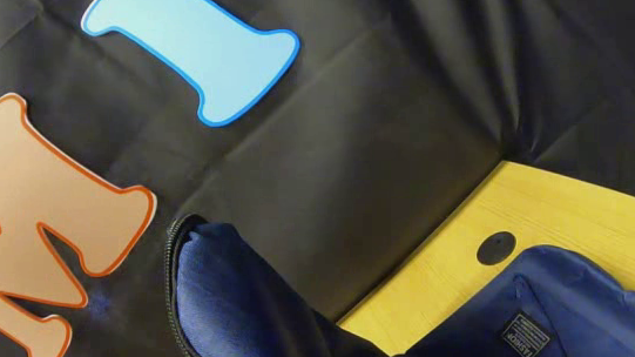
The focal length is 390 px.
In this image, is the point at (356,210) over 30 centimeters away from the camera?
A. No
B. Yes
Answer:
B
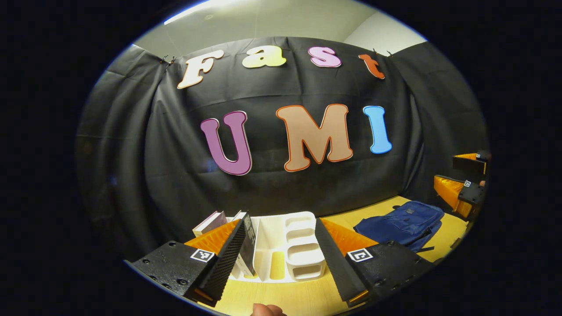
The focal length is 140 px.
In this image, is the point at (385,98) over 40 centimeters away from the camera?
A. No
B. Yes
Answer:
B
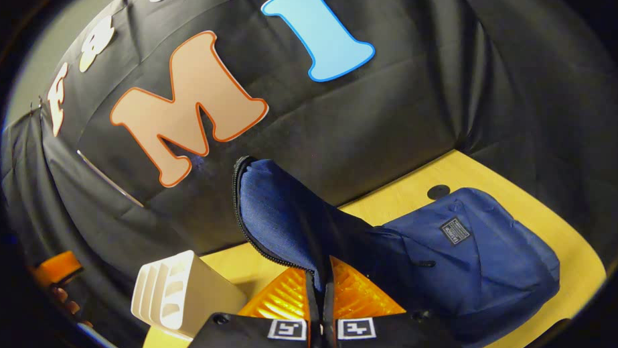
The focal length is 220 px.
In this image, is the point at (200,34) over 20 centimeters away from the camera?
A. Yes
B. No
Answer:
A
